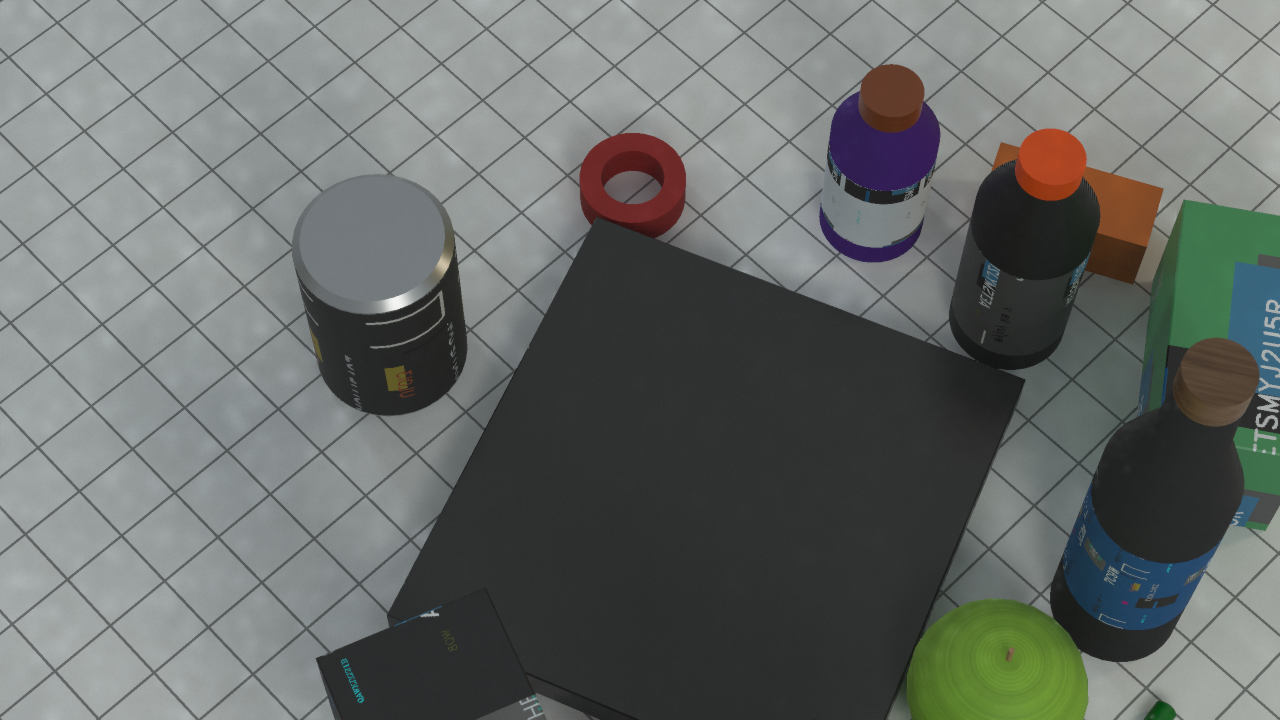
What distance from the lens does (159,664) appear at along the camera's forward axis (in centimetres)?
111.7

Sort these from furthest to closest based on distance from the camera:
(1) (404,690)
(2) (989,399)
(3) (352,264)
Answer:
(2) (989,399) → (3) (352,264) → (1) (404,690)

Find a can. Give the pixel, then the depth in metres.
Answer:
(382, 293), 1.084 metres

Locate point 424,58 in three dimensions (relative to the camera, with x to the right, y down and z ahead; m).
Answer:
(-0.114, -0.159, 1.278)

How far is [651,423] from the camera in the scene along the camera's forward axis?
3.785ft

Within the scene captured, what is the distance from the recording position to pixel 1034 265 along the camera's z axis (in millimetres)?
1102

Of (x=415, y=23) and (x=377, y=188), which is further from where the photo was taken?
(x=415, y=23)

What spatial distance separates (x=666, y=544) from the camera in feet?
3.688

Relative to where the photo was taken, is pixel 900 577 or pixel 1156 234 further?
pixel 1156 234

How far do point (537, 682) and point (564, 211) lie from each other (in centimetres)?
26.1

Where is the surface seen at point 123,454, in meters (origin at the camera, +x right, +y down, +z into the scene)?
(-0.249, 0.046, 1.168)

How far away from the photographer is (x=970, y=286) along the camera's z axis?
3.775ft

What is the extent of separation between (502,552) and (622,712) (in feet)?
0.315

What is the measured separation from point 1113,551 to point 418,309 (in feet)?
1.069

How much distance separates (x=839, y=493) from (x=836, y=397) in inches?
2.00

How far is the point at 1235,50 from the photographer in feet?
4.209

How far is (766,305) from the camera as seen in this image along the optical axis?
3.886 feet

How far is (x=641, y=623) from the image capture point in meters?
1.105
